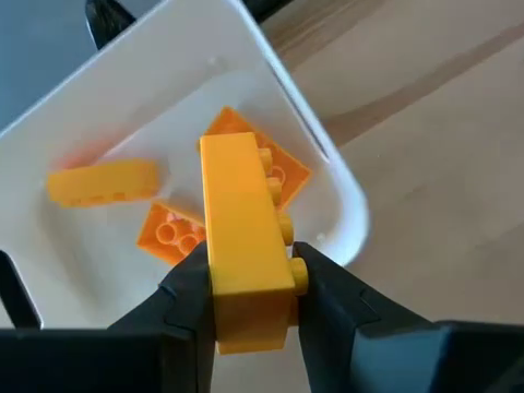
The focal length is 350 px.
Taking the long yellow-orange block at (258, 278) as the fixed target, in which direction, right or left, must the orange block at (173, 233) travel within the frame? Right
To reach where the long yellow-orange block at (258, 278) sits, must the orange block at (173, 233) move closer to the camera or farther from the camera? Closer
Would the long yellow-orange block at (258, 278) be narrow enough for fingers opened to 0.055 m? Yes
